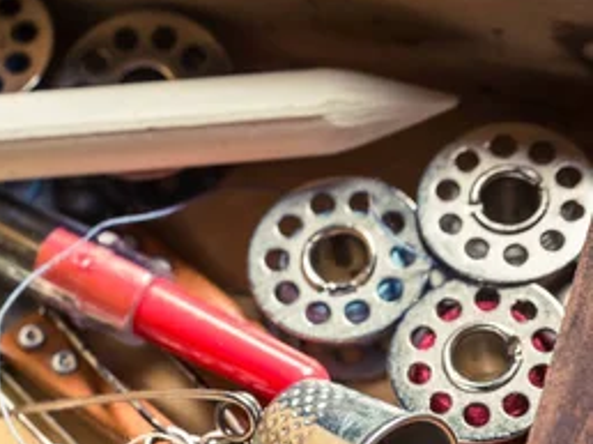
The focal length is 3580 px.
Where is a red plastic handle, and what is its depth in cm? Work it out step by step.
Pixel: (168, 316)
Endpoints: (37, 254), (325, 378)
Apparent size = √((325 - 37)² + (378 - 254)²) = 314 px
Real size ≈ 3.4 cm
Distance from the camera = focal length · real size / apparent size = 3580 · 3.4 / 314 = 38.8 cm
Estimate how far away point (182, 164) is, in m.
0.39
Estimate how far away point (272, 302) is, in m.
0.39
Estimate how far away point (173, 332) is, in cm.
38.6
